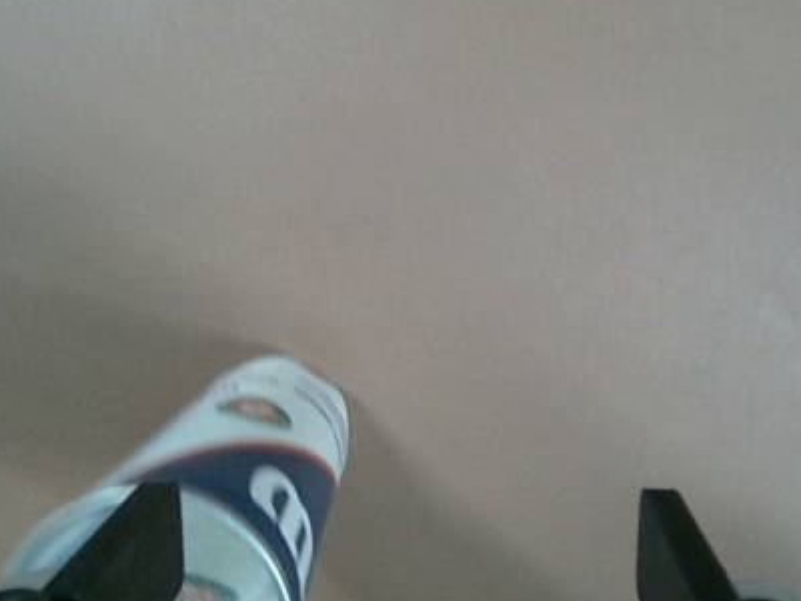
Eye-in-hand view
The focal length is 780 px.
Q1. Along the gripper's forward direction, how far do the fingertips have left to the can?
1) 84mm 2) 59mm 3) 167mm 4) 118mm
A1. 1

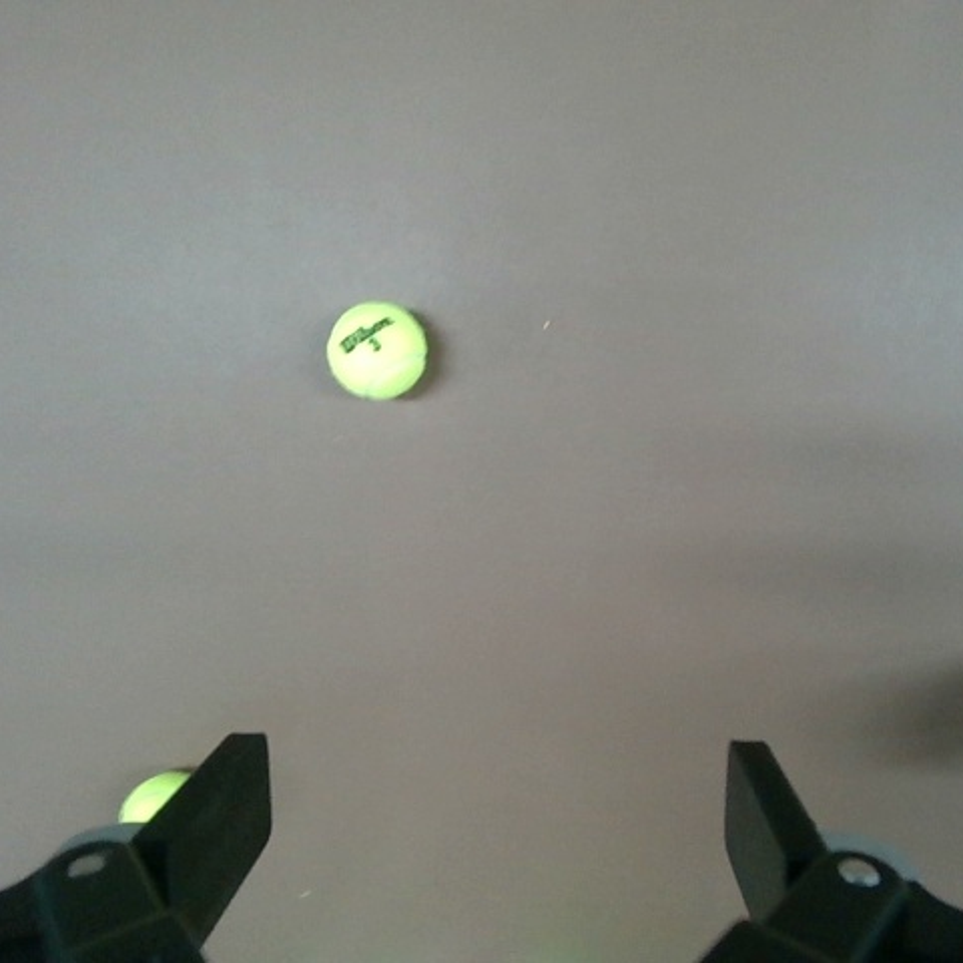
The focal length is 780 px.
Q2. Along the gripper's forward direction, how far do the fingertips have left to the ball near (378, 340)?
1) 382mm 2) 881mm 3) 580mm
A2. 1

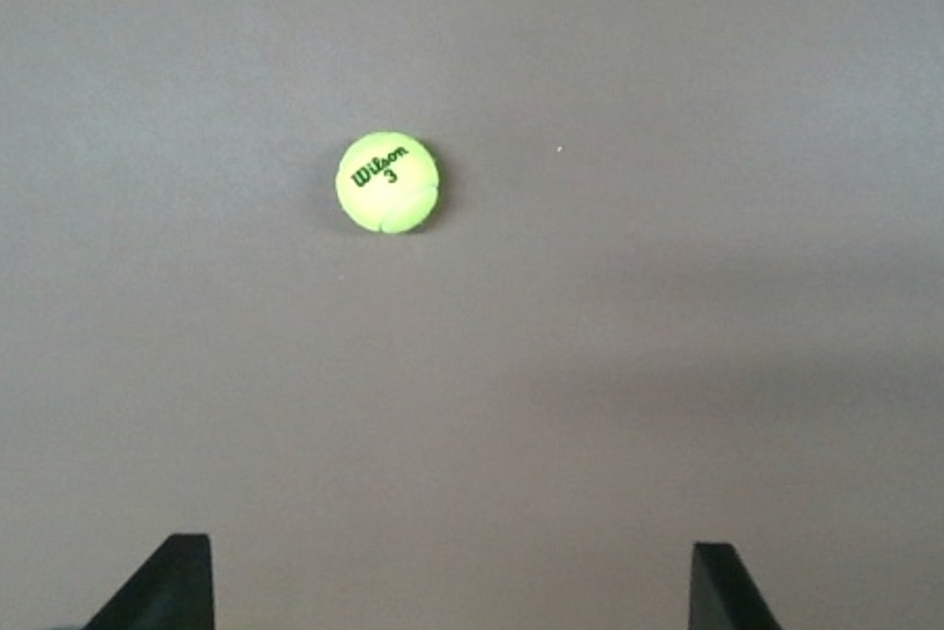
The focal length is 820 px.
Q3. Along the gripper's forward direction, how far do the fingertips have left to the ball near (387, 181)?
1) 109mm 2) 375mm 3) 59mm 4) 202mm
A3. 2

